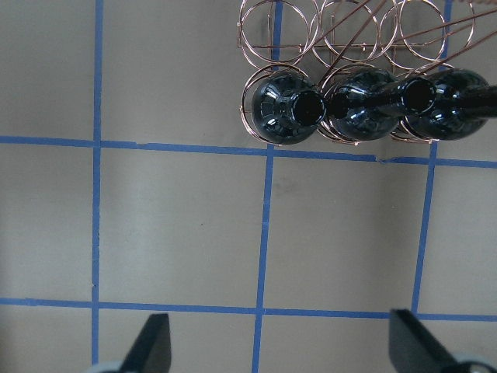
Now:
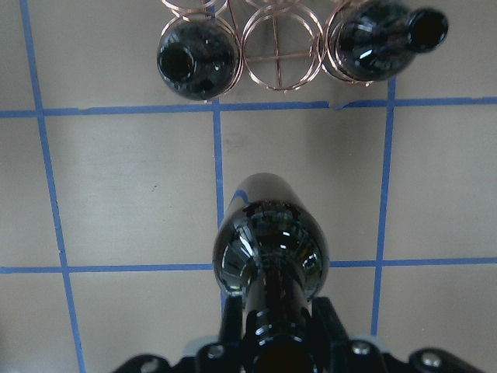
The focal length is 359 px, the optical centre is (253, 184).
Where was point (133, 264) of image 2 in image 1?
[168, 303]
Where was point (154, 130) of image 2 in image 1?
[208, 169]
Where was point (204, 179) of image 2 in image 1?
[251, 221]
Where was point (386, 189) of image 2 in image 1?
[424, 243]
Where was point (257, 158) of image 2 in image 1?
[304, 203]
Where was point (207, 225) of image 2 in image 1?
[248, 267]
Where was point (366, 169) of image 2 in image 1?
[406, 221]
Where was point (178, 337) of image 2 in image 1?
out of view
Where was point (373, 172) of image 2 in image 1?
[413, 225]
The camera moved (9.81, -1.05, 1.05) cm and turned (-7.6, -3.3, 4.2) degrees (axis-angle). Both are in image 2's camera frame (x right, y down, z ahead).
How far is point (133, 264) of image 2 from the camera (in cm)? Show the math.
Same point in image 1: (168, 303)
Lens distortion: small
Without the rotation = (168, 303) rotated by (7.6, 3.3, -4.2) degrees = (199, 256)
Disparity in x = 199 - 133 = 66 px
Pixels from centre = 199 - 253 = -54 px
Depth = (focal length * move right - pixels from centre * move ahead) / disparity = (359 * 9.81 - (-54) * 1.05) / 66 = (3521.79 - (-56.7)) / 66 = 3578.49 / 66 = 54.2 cm
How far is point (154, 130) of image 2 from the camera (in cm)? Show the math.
Same point in image 1: (208, 169)
Lens distortion: small
Without the rotation = (208, 169) rotated by (7.6, 3.3, -4.2) degrees = (226, 124)
Disparity in x = 226 - 154 = 72 px
Pixels from centre = 226 - 253 = -27 px
Depth = (focal length * move right - pixels from centre * move ahead) / disparity = (359 * 9.81 - (-27) * 1.05) / 72 = (3521.79 - (-28.35)) / 72 = 3550.14 / 72 = 49.3 cm
